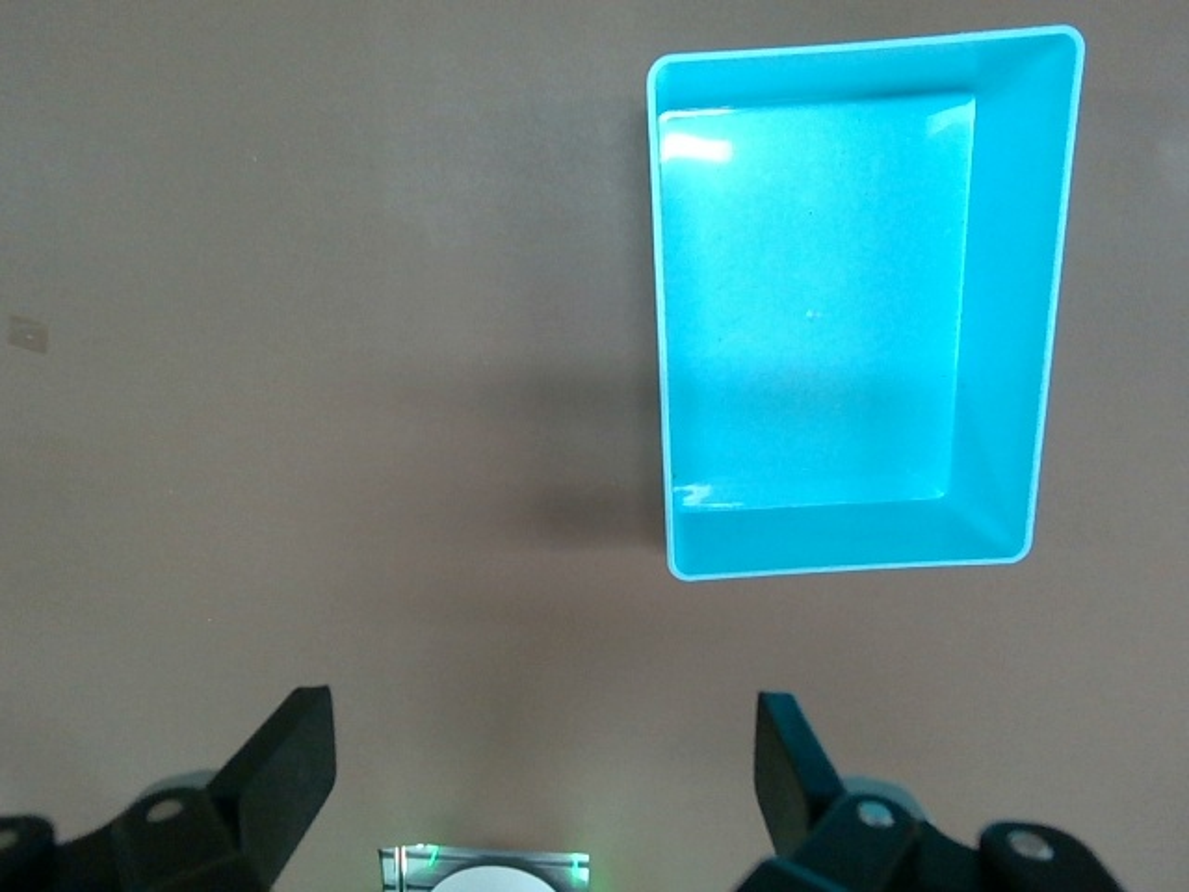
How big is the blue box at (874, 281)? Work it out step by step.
True span ≈ 32.3 cm
Opposite edges: (864, 43), (887, 567)
Span in the image = √((887 − 864)² + (567 − 43)²) = 525 px
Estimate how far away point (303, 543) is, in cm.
58.3
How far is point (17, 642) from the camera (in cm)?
61.1
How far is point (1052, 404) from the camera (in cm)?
54.2
